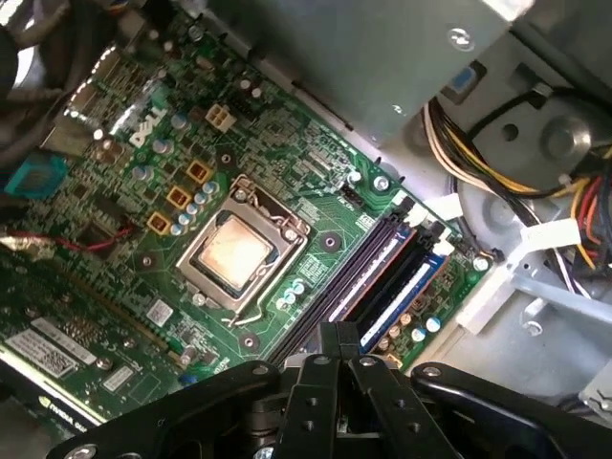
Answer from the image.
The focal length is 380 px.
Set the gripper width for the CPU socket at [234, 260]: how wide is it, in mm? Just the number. 67
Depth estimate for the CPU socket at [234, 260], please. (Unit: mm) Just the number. 211
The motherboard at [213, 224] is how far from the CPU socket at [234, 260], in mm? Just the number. 23
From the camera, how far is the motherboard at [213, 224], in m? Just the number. 0.211
